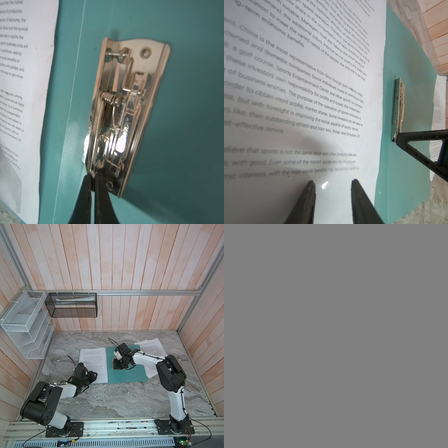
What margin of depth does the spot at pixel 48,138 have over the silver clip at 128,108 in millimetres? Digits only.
26

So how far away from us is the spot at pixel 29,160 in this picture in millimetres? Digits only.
118

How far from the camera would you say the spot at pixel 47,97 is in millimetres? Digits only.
99

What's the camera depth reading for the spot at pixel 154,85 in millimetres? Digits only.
75

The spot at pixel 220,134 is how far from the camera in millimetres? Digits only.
74

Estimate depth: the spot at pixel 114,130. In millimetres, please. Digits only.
84

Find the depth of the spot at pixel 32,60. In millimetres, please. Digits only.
97

